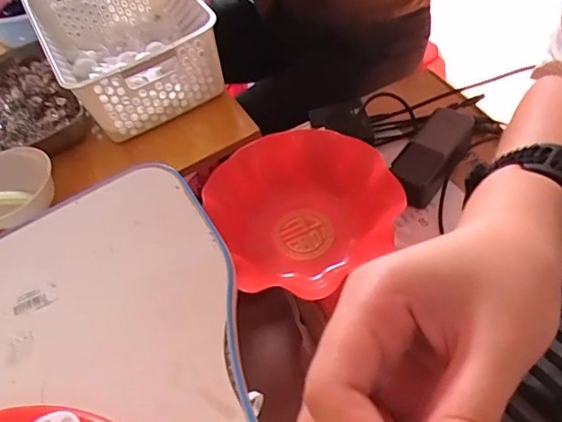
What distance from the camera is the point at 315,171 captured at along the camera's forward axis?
0.616m

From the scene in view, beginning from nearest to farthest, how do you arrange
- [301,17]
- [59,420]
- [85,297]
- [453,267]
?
[453,267] < [59,420] < [85,297] < [301,17]

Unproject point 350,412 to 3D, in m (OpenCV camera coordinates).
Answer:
(0.019, 0.055, 0.133)

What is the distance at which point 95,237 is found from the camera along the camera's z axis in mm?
401

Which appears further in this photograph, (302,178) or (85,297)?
(302,178)

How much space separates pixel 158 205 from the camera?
1.359 feet

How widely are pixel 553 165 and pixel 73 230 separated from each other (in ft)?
1.156

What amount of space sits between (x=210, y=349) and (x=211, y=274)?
0.193 feet

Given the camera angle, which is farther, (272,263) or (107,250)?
(272,263)

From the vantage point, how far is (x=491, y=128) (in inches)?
25.58

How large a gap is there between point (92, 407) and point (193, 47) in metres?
0.467

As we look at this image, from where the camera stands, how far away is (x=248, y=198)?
0.609m

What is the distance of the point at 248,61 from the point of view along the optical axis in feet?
3.296

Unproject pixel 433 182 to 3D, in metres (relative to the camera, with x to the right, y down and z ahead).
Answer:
(0.187, -0.036, 0.592)

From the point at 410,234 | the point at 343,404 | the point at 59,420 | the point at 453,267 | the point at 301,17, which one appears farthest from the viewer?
the point at 301,17

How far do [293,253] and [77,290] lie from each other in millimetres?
273

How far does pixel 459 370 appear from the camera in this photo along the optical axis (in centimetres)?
14.3

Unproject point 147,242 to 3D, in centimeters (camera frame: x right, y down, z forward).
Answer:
(-10.6, 2.5, 39.6)

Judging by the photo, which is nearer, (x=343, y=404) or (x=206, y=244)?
(x=343, y=404)

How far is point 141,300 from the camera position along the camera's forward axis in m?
0.369

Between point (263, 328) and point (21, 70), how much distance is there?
0.645 metres

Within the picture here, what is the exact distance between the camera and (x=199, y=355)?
332mm

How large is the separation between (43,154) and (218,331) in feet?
1.402
